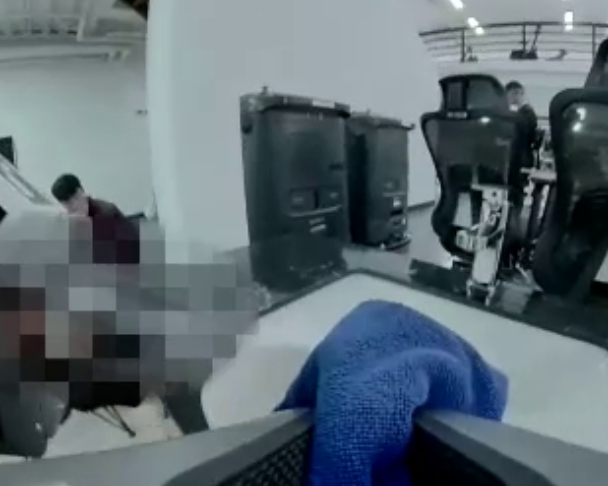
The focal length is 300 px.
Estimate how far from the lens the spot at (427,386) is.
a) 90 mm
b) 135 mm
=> a)
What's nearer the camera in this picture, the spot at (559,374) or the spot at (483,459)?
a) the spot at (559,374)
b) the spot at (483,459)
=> b)
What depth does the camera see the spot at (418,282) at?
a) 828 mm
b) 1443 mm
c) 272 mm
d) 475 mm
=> d)
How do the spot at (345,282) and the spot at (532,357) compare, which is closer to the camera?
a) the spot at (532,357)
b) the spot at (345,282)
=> a)
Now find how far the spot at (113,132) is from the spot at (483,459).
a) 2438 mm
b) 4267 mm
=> b)
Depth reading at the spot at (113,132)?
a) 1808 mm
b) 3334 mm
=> b)
